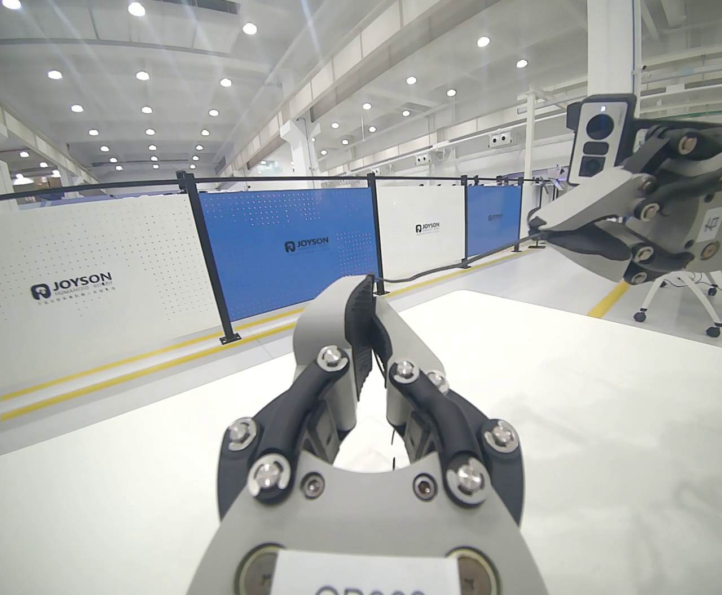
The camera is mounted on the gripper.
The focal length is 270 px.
Between the spot at pixel x=364, y=36 and the spot at pixel x=338, y=155, how far is it? I need it in metres. Return JSON.

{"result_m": 2.17}

Estimate depth: the spot at pixel x=338, y=155. I need it in metres. Return JSON.

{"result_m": 5.99}

Tell me if the spot at pixel x=333, y=59 is farther away than the spot at pixel x=462, y=407. Return JSON.

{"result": true}

How far does the spot at pixel x=333, y=59 sit from the spot at pixel x=134, y=39? I need it in metres. Return JSON.

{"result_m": 2.99}

